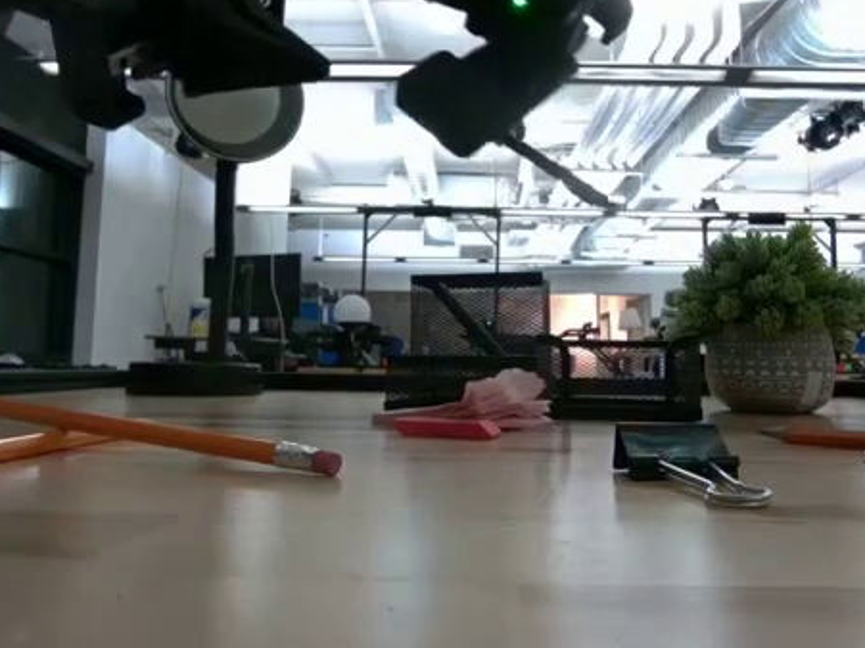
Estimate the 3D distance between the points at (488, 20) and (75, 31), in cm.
22.0
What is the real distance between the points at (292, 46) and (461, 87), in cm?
9.9
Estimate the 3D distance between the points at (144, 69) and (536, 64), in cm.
22.2
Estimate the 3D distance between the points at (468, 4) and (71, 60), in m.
0.216
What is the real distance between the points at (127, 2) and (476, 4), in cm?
18.7
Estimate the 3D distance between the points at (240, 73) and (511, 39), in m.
0.160
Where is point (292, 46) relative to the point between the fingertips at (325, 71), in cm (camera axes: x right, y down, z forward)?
-1.7, -1.2, -0.7
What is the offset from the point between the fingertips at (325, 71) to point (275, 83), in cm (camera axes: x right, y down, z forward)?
-2.9, 0.7, 0.0
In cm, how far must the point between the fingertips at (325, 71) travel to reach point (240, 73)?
4.8
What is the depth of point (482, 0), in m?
0.369
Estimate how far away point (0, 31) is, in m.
0.384
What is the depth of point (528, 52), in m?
0.377
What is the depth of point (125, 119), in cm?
32.7
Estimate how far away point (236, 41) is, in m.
0.353
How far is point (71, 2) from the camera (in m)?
0.283
